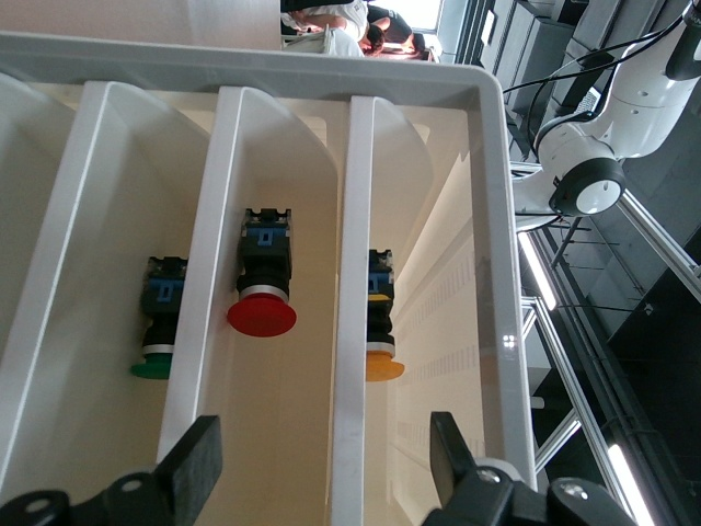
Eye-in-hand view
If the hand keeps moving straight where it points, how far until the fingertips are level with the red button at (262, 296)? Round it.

Approximately 8 centimetres.

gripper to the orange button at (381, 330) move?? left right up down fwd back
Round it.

To get to the orange button at (381, 330): 3 centimetres right, 2 centimetres up and 9 centimetres forward.

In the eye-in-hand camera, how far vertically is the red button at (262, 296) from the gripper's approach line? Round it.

Target offset 4 centimetres up.

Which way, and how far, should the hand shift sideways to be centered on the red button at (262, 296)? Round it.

It comes to 4 centimetres left.

